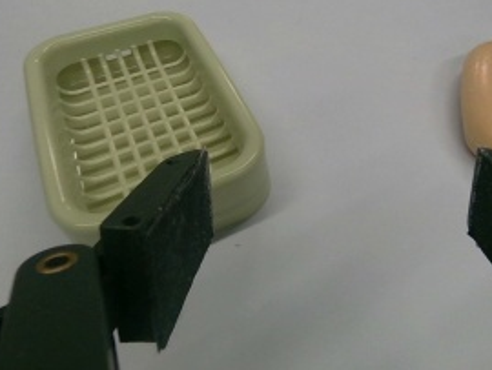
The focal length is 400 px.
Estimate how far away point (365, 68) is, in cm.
24.1
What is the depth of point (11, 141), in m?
0.196
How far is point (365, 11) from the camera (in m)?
0.278
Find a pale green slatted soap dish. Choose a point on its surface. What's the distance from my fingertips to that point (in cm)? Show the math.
Where the fingertips would meet: at (336, 174), depth ≈ 11.2 cm
Pale green slatted soap dish: at (132, 95), depth ≈ 20.0 cm
Ahead = object depth − fingertip depth = 20.0 − 11.2 = 8.8 cm
Right of the fingertips ≈ -9.5 cm
Down from the fingertips ≈ -3.5 cm
Distance = √(ahead² + right² + down²) = √(8.8² + (-9.5)² + (-3.5)²) = 13.4 cm
